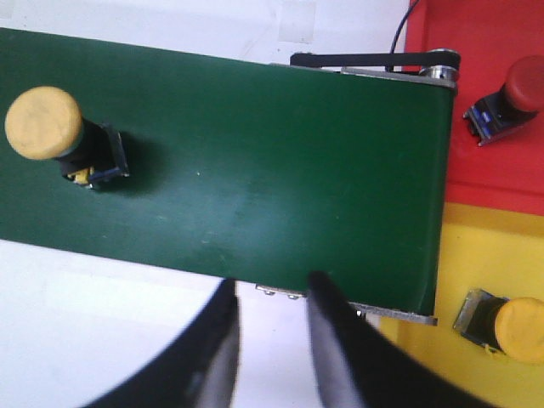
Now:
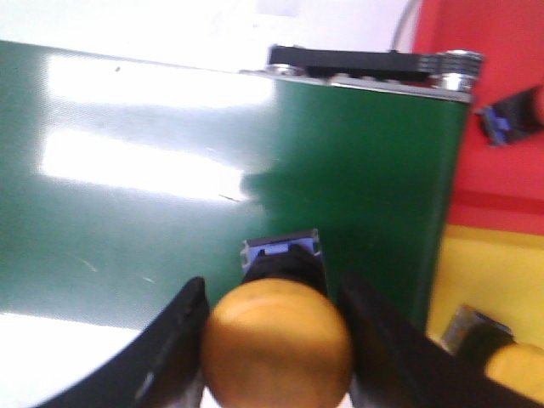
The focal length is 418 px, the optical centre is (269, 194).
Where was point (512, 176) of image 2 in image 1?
[502, 171]
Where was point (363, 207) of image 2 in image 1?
[369, 171]
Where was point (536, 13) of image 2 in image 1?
[509, 40]
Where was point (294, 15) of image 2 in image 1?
[308, 43]
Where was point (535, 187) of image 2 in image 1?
[524, 180]
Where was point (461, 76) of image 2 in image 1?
[444, 68]
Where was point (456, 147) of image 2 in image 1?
[446, 123]
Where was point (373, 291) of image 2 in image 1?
on the gripper
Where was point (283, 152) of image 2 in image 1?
[300, 126]
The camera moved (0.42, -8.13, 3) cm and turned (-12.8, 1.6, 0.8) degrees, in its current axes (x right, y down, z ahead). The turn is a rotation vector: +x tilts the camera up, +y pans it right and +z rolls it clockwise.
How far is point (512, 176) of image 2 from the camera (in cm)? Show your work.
Match in image 1: (502, 171)
Lens distortion: small
Without the rotation = (502, 171) rotated by (12.8, -1.6, -0.8) degrees = (495, 72)
Parallax in y = 72 - 176 = -104 px
Pixels from centre = 72 - 194 = -122 px
Depth = (focal length * move down - pixels from centre * move ahead) / parallax = (418 * (-8.13) - (-122) * 3) / (-104) = (-3398.34 - (-366)) / (-104) = -3032.34 / (-104) = 29.2 cm
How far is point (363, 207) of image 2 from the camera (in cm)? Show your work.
Match in image 1: (369, 171)
Lens distortion: small
Without the rotation = (369, 171) rotated by (12.8, -1.6, -0.8) degrees = (359, 74)
Parallax in y = 74 - 207 = -133 px
Pixels from centre = 74 - 194 = -120 px
Depth = (focal length * move down - pixels from centre * move ahead) / parallax = (418 * (-8.13) - (-120) * 3) / (-133) = (-3398.34 - (-360)) / (-133) = -3038.34 / (-133) = 22.8 cm
